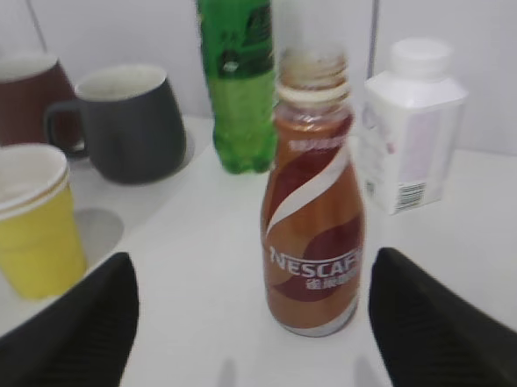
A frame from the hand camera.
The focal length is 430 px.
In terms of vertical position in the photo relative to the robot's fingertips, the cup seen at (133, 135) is further up.
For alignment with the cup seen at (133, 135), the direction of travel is left.
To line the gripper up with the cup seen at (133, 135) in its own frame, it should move 0.112 m left and 0.047 m down.
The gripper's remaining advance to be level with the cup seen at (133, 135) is 0.305 m.
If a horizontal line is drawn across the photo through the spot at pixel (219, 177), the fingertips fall below it.
